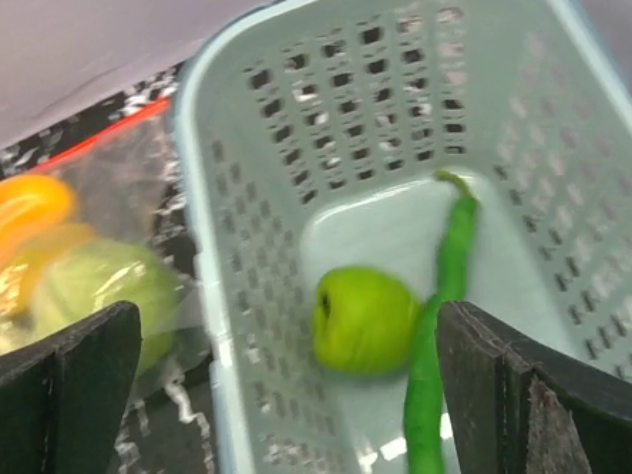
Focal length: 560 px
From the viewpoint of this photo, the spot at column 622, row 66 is 13.5 in away.
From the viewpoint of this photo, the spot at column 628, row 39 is 13.2 in away.
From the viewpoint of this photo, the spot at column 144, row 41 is 20.5 in away.
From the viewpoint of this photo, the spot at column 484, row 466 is 4.4 in away.
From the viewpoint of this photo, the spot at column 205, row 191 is 10.2 in away.
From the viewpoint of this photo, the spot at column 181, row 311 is 14.9 in away.
